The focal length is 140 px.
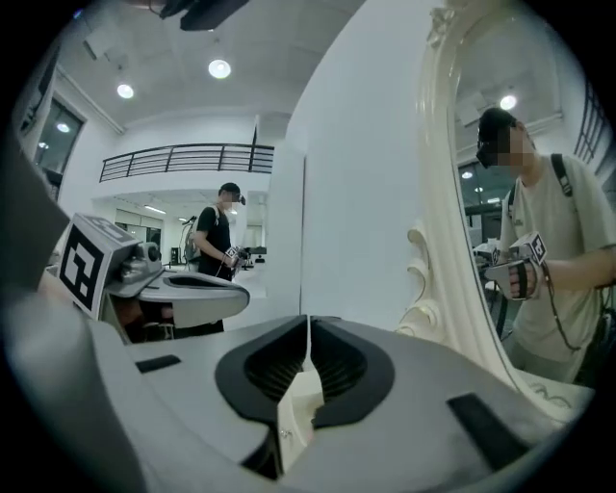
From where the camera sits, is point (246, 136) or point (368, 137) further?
point (246, 136)

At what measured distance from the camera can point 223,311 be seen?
0.121m

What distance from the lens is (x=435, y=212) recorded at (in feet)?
0.558

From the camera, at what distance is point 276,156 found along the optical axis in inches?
39.94

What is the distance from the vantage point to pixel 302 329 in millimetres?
97

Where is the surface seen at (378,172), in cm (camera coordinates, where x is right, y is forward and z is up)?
(17.8, 32.2, 17.8)

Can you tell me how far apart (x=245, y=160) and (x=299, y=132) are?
2.542 m

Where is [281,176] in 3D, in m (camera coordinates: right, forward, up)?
(-0.197, 1.028, 0.505)

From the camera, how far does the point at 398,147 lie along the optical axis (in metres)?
0.248

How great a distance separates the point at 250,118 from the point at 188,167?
2.183 meters

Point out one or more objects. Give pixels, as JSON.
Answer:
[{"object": "mirror", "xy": [438, 193]}]

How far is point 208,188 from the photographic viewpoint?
113.06 inches

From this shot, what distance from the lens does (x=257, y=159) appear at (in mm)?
3234

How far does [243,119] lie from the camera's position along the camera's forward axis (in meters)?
3.175

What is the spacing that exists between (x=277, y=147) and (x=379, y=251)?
1.115 m

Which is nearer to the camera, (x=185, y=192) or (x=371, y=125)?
(x=371, y=125)

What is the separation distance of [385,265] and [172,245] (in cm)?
682.3

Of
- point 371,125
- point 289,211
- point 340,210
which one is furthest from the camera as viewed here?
point 289,211
